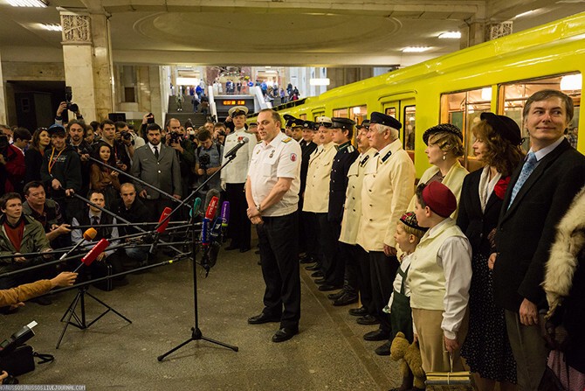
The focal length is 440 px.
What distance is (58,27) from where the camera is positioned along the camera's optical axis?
12.0m

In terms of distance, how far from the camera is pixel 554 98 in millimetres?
2004

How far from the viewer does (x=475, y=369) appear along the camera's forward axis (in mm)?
2535

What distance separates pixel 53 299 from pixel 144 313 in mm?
1247

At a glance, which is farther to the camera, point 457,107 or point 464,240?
point 457,107

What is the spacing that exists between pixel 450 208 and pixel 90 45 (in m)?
8.64

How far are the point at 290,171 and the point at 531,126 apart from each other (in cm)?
206

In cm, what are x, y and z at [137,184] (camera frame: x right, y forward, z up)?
(-219, 617, 16)

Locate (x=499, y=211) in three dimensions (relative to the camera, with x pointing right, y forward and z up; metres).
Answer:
(1.17, 2.47, -0.09)

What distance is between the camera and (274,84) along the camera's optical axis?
4753 centimetres

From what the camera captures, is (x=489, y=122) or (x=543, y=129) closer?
(x=543, y=129)

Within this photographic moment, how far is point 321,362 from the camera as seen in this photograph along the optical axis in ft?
11.2

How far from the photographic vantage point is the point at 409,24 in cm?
1262

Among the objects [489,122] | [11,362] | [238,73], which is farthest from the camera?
[238,73]

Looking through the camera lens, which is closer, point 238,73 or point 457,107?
point 457,107

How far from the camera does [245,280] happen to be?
5352 millimetres

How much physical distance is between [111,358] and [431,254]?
2671 mm

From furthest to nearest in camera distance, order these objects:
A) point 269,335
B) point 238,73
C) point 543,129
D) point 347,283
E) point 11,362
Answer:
point 238,73, point 347,283, point 269,335, point 11,362, point 543,129

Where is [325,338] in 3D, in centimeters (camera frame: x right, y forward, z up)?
(29, 381, -125)

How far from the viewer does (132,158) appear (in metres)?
6.46

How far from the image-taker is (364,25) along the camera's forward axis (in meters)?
13.0

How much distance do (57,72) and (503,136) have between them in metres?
17.7

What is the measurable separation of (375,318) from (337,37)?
41.2ft
